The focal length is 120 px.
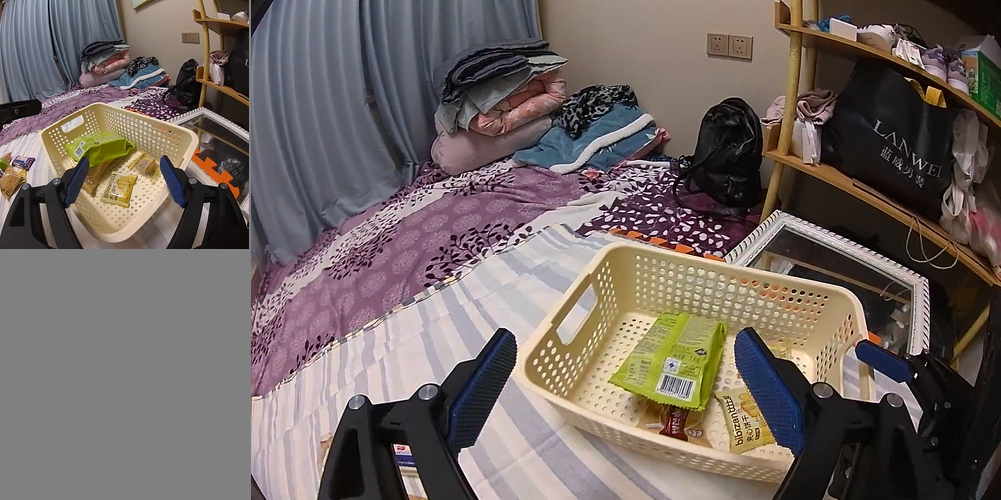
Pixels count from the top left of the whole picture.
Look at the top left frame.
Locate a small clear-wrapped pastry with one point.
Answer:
(147, 166)

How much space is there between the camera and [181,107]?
2.013 ft

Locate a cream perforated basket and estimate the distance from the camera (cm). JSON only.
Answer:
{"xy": [163, 122], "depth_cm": 20.0}

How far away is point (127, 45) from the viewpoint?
3.632ft

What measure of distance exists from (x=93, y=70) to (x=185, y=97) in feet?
3.233

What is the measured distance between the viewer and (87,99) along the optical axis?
0.976 m

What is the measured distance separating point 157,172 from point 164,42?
1.140 meters

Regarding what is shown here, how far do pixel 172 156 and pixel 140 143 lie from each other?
3.23 inches

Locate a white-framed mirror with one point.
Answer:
(240, 138)

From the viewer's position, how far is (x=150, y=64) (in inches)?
42.42

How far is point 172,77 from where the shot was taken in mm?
999

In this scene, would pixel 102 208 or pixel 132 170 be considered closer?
pixel 102 208

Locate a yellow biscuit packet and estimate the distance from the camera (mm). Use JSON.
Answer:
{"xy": [119, 189], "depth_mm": 192}

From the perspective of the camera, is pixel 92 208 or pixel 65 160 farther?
pixel 65 160

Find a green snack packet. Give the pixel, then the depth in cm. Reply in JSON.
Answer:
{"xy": [100, 147], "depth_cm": 21.7}

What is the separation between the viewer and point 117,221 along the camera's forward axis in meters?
0.149

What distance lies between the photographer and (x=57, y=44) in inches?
40.20

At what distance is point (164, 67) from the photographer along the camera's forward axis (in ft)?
3.428

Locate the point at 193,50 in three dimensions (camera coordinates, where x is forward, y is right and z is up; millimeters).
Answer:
(645, 522, 562)

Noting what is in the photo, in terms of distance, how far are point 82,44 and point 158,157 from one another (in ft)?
5.659

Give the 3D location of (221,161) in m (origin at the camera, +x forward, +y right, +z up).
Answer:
(0.214, 0.249, -0.092)

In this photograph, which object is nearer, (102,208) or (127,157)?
(102,208)
